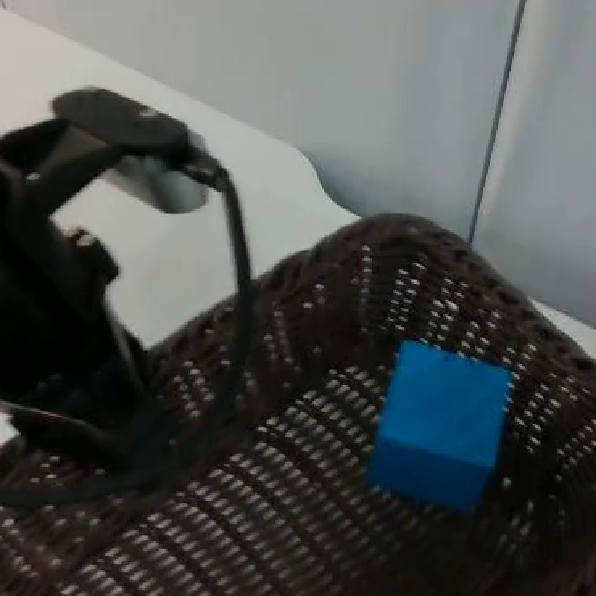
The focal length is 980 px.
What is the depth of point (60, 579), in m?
0.51
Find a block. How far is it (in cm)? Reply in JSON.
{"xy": [437, 443], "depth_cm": 49.6}
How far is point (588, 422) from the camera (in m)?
0.51
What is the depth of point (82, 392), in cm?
36.9
